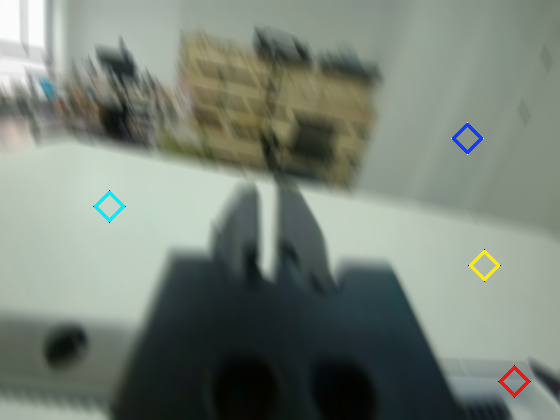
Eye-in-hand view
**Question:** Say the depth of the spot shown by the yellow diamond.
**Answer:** Around 0.43 m

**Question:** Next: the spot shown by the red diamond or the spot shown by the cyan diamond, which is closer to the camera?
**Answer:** The spot shown by the red diamond

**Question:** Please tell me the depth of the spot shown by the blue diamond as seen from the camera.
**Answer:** Around 2.32 m

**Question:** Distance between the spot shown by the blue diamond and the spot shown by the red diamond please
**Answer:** Around 2.81 m

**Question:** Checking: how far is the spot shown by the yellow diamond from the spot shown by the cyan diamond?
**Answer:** Around 0.59 m

